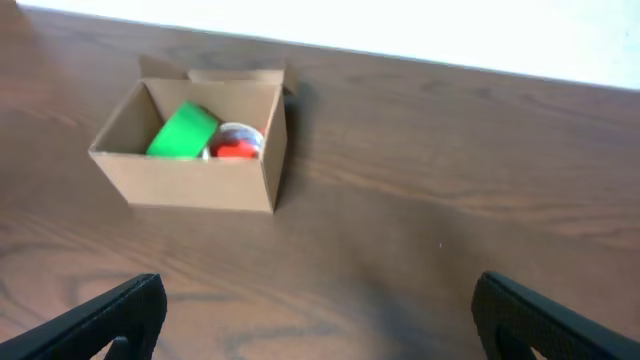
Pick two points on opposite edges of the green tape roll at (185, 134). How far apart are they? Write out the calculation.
Physical span ≈ 5.5 cm
Edges: (165, 125), (201, 151)
Span in the image = √((201 - 165)² + (151 - 125)²) = 44 px
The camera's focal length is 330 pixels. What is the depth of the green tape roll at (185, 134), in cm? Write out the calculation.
Depth = focal length · physical span / span in the image = 330 · 5.5 / 44 = 41.2 cm
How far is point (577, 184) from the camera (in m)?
0.435
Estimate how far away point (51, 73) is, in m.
0.621
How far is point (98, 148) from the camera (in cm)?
36.7
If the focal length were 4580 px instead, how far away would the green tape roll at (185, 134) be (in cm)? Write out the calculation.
Depth = focal length · physical span / span in the image = 4580 · 5.5 / 44 = 572.5 cm
